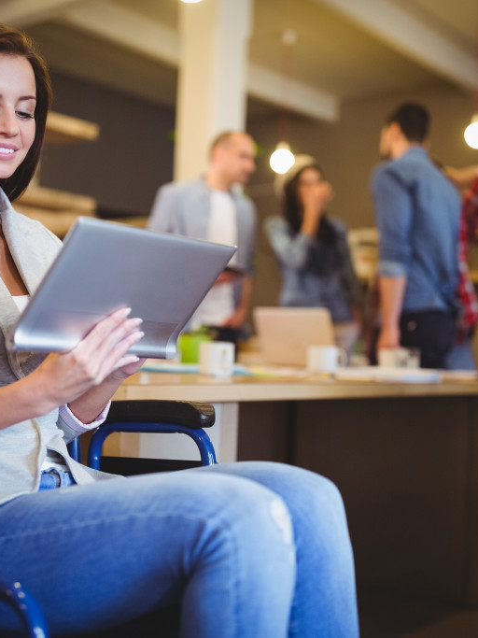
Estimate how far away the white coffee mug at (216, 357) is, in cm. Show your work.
Endpoints: (216, 341), (216, 377)
Physical size ≈ 7.7 cm
Size in pixels = 377 − 341 = 36 px
Focal length ≈ 810 px
Distance = focal length × physical size / size in pixels = 810 × 7.7 / 36 = 173.2 cm
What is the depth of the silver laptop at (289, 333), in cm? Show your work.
Endpoints: (258, 337), (334, 337)
Physical size ≈ 24.2 cm
Size in pixels = 334 − 258 = 76 px
Distance = focal length × physical size / size in pixels = 810 × 24.2 / 76 = 257.9 cm
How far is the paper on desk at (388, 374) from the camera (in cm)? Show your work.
Endpoints: (336, 372), (442, 377)
Physical size ≈ 27.6 cm
Size in pixels = √((442 − 336)² + (377 − 372)²) = 106 px
Distance = focal length × physical size / size in pixels = 810 × 27.6 / 106 = 210.9 cm
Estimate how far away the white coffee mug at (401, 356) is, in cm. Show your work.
Endpoints: (378, 358), (419, 358)
Physical size ≈ 12.4 cm
Size in pixels = 419 − 378 = 41 px
Distance = focal length × physical size / size in pixels = 810 × 12.4 / 41 = 245.0 cm
